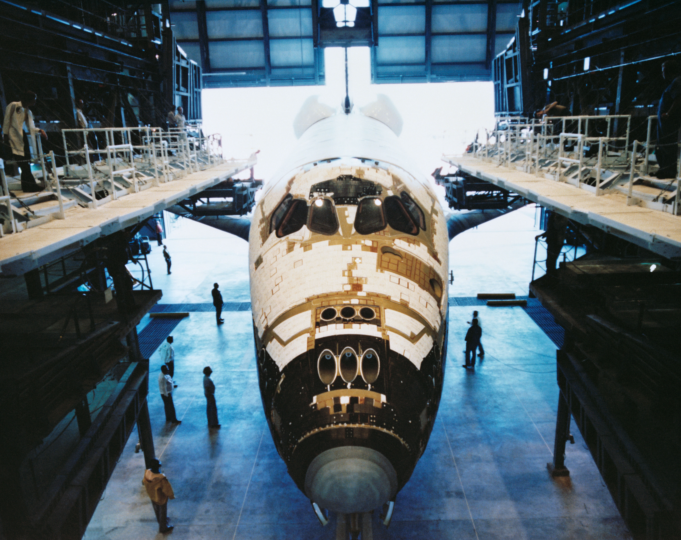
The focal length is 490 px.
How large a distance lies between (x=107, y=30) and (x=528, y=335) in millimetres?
22410

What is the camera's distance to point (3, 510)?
5.36m

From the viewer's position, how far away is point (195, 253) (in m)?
29.0

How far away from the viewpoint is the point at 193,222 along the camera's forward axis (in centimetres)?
3911

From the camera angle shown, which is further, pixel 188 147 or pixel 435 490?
pixel 188 147

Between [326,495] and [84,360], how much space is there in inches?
189

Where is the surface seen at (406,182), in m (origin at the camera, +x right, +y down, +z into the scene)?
(1.02, -1.35, 7.50)

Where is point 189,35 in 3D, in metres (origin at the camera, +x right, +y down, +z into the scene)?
(-10.24, -15.81, 33.02)

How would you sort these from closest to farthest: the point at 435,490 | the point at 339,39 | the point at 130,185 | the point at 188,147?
the point at 435,490, the point at 130,185, the point at 188,147, the point at 339,39

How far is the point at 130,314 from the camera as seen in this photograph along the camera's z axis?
366 inches

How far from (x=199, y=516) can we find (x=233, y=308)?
11366 mm

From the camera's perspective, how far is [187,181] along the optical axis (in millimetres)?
13713

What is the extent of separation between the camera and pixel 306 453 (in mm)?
4469

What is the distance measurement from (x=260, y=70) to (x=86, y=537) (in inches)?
1223

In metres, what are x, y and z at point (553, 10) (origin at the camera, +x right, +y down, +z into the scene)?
(10.12, -12.30, 22.91)

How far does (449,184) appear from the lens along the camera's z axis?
19707 mm

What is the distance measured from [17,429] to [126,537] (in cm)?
401

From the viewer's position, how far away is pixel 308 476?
14.5 ft

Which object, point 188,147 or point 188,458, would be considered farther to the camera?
point 188,147

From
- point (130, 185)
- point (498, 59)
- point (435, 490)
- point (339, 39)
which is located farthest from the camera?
point (498, 59)

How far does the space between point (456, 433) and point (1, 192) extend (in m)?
10.0

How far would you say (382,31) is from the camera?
32271 millimetres

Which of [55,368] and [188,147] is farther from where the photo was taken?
[188,147]
